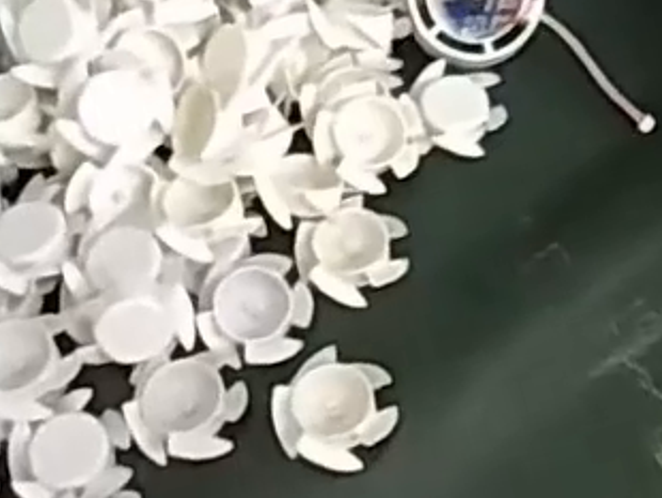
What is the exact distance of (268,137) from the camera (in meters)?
0.455

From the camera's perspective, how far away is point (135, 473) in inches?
16.37

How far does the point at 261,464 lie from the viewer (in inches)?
16.36

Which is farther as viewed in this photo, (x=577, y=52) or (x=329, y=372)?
(x=577, y=52)

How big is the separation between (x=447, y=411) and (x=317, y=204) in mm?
91

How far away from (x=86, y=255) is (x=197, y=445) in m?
0.080

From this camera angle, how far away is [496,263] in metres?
0.462

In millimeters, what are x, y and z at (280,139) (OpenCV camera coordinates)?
(-19, -41, 457)

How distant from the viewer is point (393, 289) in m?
0.447

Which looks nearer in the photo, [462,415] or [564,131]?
[462,415]

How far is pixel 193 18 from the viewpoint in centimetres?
45.1

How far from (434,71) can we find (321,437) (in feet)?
0.540

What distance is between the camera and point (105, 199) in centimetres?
45.2

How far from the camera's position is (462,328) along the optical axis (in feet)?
1.469

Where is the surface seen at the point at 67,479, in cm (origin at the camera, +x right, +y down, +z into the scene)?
(-8.9, 7.8, 41.2)

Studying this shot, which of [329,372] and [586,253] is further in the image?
[586,253]

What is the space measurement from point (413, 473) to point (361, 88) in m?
0.148

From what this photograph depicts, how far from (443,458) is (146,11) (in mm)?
197

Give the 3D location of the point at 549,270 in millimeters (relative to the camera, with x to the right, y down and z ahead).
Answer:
(85, 8, 465)

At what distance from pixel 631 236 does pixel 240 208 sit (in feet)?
0.521

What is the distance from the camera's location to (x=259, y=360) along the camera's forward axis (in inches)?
16.99
